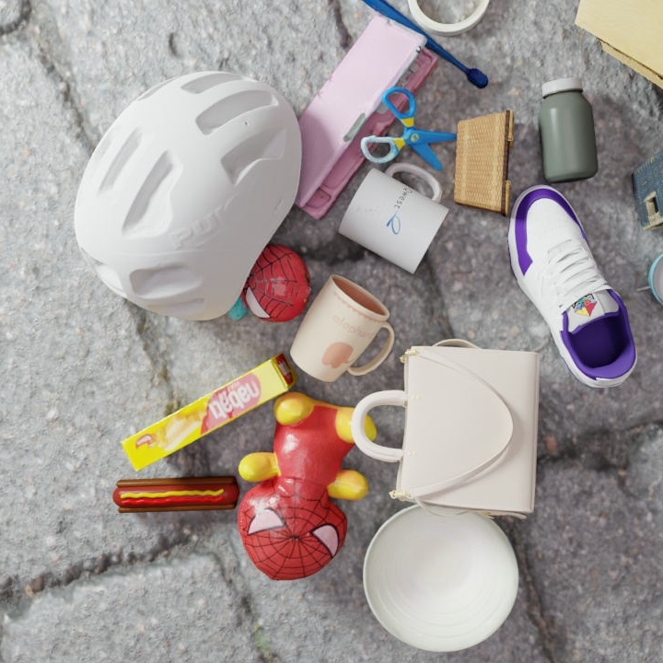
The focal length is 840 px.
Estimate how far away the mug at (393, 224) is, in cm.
95.9
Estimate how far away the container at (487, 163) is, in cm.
95.3
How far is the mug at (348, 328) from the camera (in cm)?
97.4
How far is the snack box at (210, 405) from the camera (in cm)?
98.0
